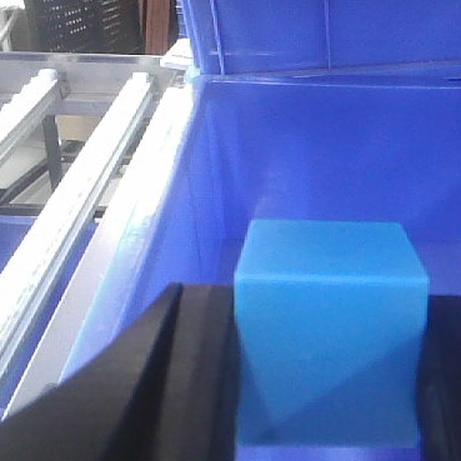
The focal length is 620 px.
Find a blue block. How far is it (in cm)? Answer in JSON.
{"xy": [326, 330], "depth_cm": 11.1}
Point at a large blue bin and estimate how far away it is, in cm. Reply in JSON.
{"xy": [364, 155], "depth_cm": 58.3}
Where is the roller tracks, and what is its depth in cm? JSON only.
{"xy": [40, 231], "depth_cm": 64.2}
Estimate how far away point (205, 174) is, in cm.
52.8
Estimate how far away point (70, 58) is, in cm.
100.4
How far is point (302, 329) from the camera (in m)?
0.111
